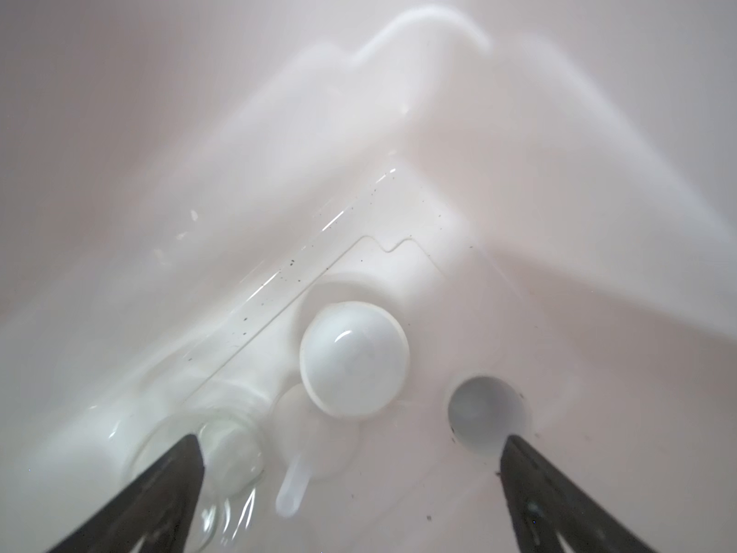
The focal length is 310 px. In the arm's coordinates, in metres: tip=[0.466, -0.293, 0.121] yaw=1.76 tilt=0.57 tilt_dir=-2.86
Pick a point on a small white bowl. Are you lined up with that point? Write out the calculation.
Small white bowl: pixel (355, 346)
Going straight down, the gripper lands at: (355, 376)
Error right in the picture ≈ 0.000 m
Error up in the picture ≈ 0.018 m
Picture right, in the arm's axes = (cos(yaw), sin(yaw)) = (cos(1.76), sin(1.76)) = (-0.188, 0.982)
Picture up, in the arm's axes = (-sin(yaw), cos(yaw)) = (-0.982, -0.188)
Move = error right × picture right + error up × picture up = 0.000 × (-0.188, 0.982) + 0.018 × (-0.982, -0.188) = (-0.018, -0.003) m
Target = tip + move = (0.466, -0.293) + (-0.018, -0.003) = (0.448, -0.296) m
Length of the move = √((-0.018)² + (-0.003)²) = 0.018 m
Lined up (within 0.02 m)? 0.018 < 0.02, so yes
